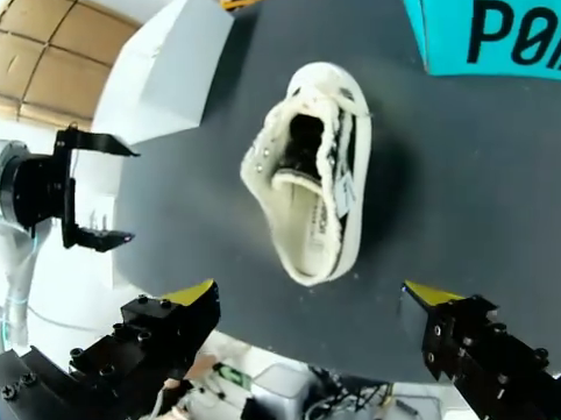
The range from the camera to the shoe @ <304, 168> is 24.3 cm.
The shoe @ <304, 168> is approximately 12.9 cm in width.
